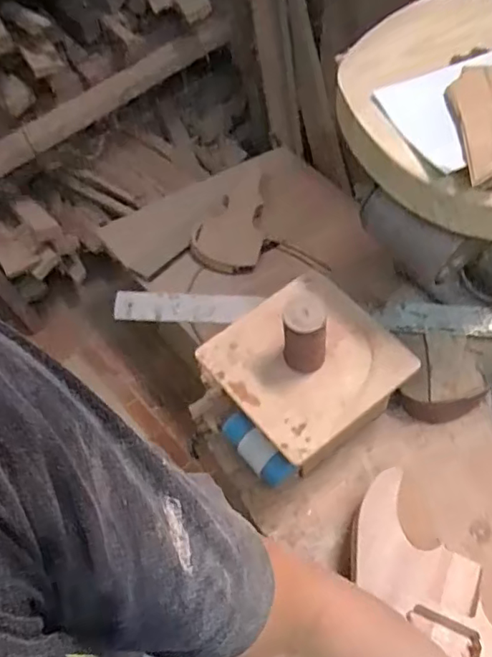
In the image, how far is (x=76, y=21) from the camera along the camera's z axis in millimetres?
1495

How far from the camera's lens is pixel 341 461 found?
28.12 inches

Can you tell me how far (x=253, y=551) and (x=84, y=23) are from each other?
4.973 feet

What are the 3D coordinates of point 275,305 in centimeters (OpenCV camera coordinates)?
(4.2, -1.9, 71.8)

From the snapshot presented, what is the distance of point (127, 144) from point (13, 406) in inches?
65.23

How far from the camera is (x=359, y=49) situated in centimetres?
71.1

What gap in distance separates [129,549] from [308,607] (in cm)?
12.1

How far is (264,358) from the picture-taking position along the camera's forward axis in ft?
2.200

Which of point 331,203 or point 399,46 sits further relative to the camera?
point 331,203

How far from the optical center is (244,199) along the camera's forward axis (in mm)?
1549

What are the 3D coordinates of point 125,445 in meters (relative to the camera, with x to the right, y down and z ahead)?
(-0.052, 0.054, 0.241)

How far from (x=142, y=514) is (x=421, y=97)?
547mm

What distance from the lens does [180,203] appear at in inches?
63.28

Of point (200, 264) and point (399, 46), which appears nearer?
point (399, 46)

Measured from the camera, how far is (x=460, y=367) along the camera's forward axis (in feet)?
2.526

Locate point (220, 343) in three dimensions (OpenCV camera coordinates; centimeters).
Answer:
(-2.7, 2.9, 69.8)

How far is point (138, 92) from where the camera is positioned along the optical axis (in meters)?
1.629

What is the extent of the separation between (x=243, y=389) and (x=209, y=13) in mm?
1360

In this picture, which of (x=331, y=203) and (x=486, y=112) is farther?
(x=331, y=203)

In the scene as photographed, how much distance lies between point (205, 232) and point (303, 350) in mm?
937

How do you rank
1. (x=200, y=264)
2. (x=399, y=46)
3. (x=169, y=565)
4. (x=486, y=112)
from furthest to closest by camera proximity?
(x=200, y=264) > (x=399, y=46) > (x=486, y=112) > (x=169, y=565)

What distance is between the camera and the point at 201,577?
0.238 metres

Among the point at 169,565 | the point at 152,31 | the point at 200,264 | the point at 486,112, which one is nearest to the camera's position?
the point at 169,565
